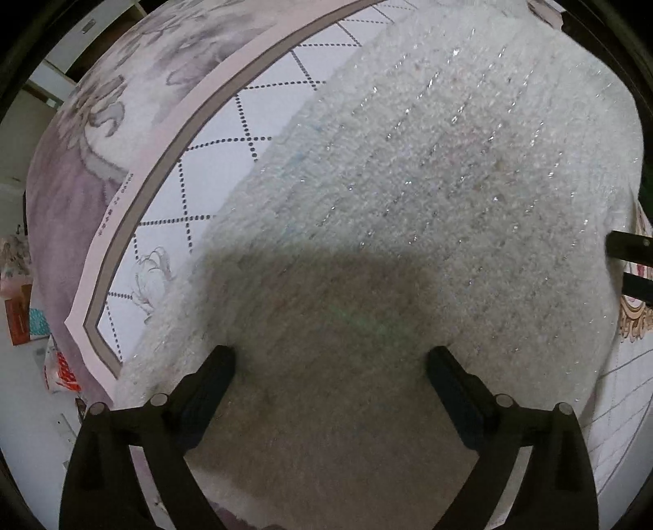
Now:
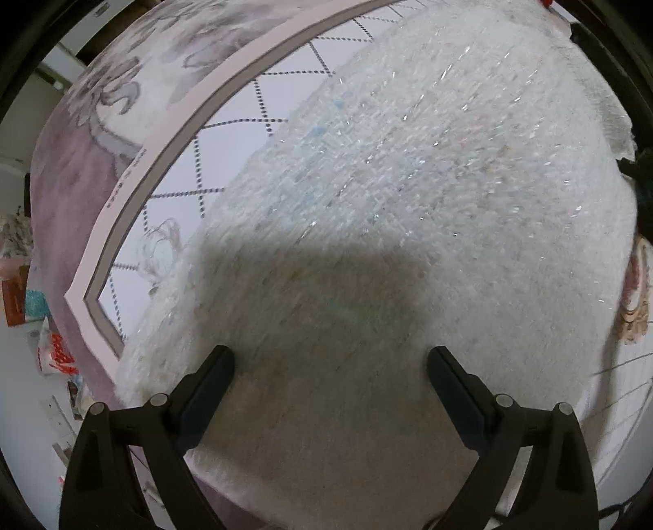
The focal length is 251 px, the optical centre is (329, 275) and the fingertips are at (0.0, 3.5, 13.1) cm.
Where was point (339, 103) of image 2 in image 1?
[318, 127]
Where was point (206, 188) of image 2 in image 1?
[192, 215]
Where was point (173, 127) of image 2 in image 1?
[158, 149]
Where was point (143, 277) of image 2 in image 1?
[138, 306]
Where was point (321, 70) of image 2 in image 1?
[304, 80]
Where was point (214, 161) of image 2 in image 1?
[199, 187]
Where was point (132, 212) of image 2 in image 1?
[123, 239]
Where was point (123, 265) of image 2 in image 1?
[118, 293]
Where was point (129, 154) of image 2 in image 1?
[117, 179]
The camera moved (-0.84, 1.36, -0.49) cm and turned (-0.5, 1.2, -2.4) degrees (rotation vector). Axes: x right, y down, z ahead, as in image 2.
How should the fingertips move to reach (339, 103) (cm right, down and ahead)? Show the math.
Same point in image 1: (318, 127)
Lens distortion: too large to triangulate
Depth by eye ≈ 13.6 cm
Right of the camera ≈ 0.7 cm
Down from the camera ≈ -11.3 cm
From the fingertips = (right, down, depth) - fingertips = (0.7, -11.3, 13.6) - (0.0, 3.5, 13.1) = (0.7, -14.8, 0.5) cm
If I closed now, would that point be between the fingertips? no
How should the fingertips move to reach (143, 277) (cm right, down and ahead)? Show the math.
Same point in image 1: (138, 306)
Lens distortion: too large to triangulate
Depth by eye ≈ 14.2 cm
Right of the camera ≈ -13.1 cm
Down from the camera ≈ 0.1 cm
From the fingertips = (right, down, depth) - fingertips = (-13.1, 0.1, 14.2) - (0.0, 3.5, 13.1) = (-13.1, -3.4, 1.1) cm
If I closed now, would that point be between the fingertips? no
